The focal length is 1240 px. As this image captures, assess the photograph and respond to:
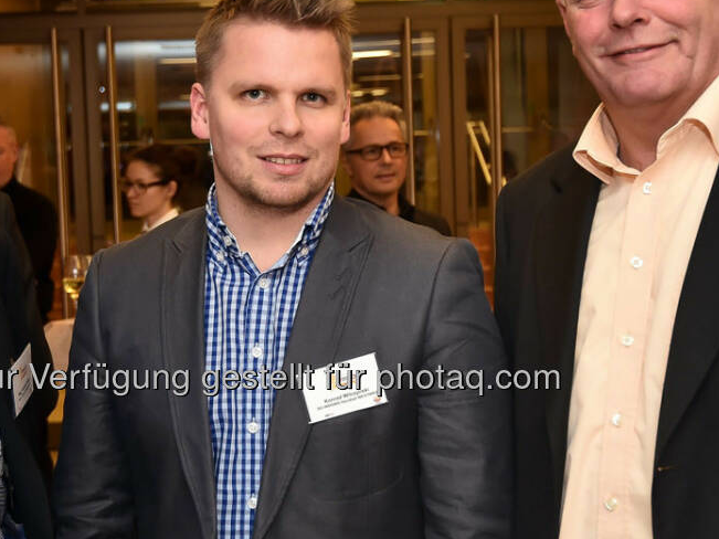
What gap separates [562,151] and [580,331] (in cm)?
38

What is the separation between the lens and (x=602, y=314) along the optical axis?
6.07ft

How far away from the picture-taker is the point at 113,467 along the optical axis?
2.01 meters

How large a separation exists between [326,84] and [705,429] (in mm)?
781

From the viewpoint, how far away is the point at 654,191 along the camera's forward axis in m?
1.86

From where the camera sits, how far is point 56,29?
29.7ft

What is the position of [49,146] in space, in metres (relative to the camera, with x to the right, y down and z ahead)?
(-2.31, -0.92, 9.09)

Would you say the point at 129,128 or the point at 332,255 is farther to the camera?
the point at 129,128

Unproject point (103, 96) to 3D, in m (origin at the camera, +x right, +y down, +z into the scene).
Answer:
(-1.91, -1.29, 9.12)

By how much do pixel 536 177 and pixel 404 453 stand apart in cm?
55

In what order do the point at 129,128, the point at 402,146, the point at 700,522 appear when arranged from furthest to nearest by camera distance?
1. the point at 129,128
2. the point at 402,146
3. the point at 700,522

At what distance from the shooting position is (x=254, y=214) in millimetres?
2009

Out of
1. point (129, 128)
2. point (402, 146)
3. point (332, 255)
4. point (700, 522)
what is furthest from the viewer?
point (129, 128)

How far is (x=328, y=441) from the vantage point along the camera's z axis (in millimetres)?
1873

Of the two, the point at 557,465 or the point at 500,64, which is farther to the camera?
the point at 500,64

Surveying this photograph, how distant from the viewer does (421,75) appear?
366 inches

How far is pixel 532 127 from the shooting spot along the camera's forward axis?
9.36 m

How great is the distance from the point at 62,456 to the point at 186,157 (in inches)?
149

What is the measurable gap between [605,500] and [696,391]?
211mm

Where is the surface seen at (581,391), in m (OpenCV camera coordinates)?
(0.33, 0.18, 1.84)

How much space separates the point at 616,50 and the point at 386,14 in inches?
298

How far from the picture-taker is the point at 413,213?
5791mm
